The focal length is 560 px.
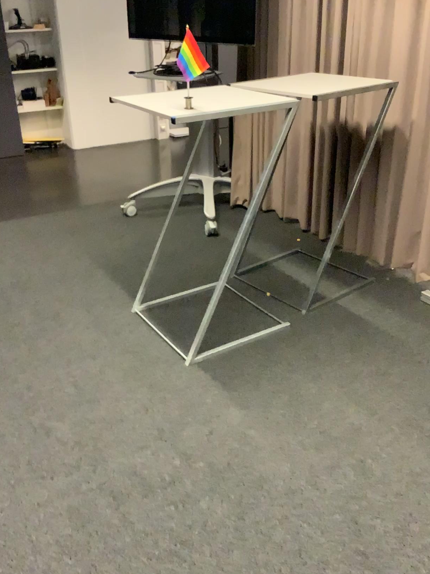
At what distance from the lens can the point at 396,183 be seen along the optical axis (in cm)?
315

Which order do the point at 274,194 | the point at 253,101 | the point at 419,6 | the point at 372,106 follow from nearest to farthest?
the point at 253,101, the point at 419,6, the point at 372,106, the point at 274,194

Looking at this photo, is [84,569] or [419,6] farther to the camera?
[419,6]

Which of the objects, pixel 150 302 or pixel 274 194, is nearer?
pixel 150 302

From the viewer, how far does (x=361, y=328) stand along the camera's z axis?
9.10ft

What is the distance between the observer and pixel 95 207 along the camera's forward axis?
14.7 feet

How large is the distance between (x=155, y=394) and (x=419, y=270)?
1675mm

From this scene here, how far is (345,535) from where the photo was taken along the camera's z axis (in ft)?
5.67

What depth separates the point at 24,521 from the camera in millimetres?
1795

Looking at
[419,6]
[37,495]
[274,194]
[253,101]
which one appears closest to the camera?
[37,495]

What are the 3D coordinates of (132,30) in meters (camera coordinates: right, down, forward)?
(-0.60, -1.87, 4.02)

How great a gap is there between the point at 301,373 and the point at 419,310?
2.79 ft

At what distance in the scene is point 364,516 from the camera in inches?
70.4

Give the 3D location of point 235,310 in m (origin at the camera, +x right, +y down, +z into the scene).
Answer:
(0.11, 0.12, 2.97)

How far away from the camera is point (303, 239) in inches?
149

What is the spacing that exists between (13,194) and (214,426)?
341 cm

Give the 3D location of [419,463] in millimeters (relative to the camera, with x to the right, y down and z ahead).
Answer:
(706, 607, 1978)

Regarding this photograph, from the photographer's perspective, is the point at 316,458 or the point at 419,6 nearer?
the point at 316,458

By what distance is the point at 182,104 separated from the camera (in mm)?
2187

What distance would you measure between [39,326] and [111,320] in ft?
1.17

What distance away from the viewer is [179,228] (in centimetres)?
401

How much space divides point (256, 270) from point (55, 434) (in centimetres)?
162

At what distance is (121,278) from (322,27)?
1.91m
